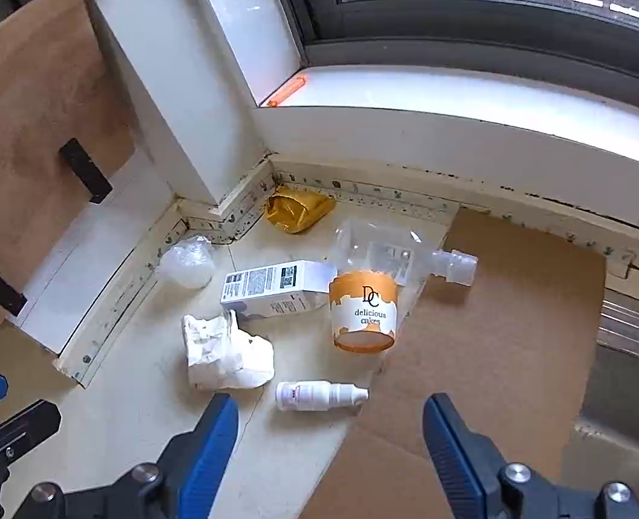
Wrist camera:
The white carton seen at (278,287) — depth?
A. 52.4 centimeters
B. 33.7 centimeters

B

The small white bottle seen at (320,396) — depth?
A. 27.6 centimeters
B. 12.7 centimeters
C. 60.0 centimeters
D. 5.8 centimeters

A

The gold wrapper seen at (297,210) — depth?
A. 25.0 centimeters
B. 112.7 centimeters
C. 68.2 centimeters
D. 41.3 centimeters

D

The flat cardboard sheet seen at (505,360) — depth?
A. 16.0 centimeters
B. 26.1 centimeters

B

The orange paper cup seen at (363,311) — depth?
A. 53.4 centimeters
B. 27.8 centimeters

B

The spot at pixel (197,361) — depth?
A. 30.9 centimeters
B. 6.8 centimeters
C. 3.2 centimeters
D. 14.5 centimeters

A

